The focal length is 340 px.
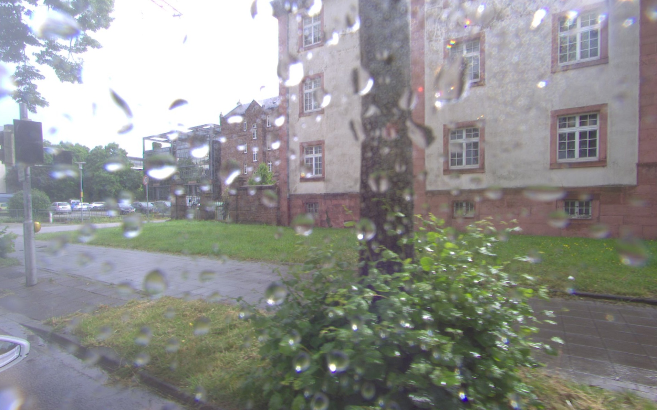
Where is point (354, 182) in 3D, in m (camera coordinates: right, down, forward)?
(1.28, -1.06, 16.43)

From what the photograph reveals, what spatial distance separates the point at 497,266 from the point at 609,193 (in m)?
8.04

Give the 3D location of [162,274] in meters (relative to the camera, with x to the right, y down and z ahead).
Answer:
(-3.32, 1.34, 6.74)

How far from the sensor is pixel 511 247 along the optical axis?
8067mm

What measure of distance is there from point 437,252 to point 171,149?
83587mm

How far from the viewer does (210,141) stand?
227 feet

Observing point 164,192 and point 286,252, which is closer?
point 286,252

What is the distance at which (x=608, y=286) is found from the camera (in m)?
4.77

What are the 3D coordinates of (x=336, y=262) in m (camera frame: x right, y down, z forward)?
(0.17, 1.20, 7.29)

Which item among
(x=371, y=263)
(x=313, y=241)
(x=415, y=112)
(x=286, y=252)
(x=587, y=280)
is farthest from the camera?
(x=313, y=241)

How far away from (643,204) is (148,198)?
8529 centimetres

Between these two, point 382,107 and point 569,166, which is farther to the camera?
point 569,166

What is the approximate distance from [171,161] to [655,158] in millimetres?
81244

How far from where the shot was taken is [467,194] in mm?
13618

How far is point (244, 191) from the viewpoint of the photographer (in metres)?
20.2

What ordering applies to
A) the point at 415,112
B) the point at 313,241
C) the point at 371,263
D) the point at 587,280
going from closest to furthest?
1. the point at 415,112
2. the point at 587,280
3. the point at 371,263
4. the point at 313,241

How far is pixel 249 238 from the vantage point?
1119 centimetres

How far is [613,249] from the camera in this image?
314 inches

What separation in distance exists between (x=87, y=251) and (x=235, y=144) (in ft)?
190

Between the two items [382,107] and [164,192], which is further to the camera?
[164,192]

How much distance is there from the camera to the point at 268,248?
8.90 m

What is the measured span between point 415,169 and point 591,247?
7.86 metres

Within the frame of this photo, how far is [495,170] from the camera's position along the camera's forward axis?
1317 cm
